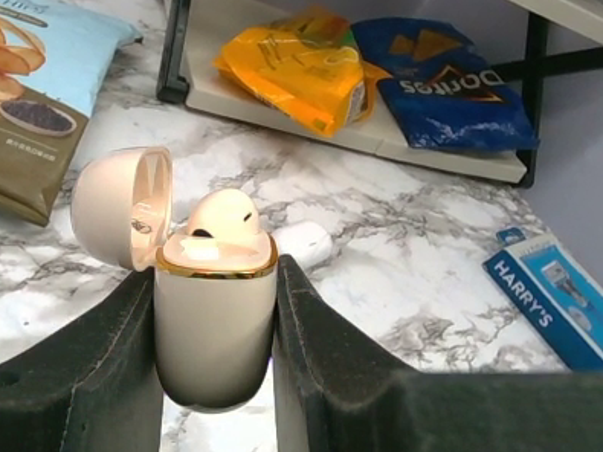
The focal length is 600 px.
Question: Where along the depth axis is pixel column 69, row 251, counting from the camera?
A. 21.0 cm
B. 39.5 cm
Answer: B

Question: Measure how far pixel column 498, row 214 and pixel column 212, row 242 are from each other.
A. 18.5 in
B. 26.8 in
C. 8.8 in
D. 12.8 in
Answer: B

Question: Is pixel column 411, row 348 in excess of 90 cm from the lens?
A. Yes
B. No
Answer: B

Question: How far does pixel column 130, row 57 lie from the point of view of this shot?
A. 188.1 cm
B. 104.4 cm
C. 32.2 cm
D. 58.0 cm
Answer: D

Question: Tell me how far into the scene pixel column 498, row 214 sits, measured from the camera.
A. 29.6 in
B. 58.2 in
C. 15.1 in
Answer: A

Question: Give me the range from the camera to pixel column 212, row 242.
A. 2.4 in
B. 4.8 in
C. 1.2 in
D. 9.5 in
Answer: B

